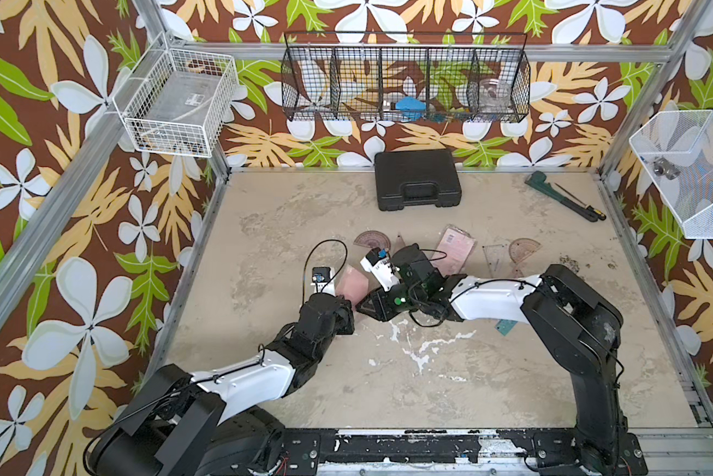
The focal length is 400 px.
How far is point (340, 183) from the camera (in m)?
1.204
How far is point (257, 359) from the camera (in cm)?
60.1
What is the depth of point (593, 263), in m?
1.031
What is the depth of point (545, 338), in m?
0.532
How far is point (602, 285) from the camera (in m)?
0.991
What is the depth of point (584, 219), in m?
1.120
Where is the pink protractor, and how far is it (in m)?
(520, 248), 1.053 m
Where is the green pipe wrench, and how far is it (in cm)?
(536, 179), 119.5 cm
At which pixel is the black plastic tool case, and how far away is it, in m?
(403, 177), 1.171 m
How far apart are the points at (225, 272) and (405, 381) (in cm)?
52.1
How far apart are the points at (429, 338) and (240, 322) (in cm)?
43.9
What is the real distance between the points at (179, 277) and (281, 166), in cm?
43.5
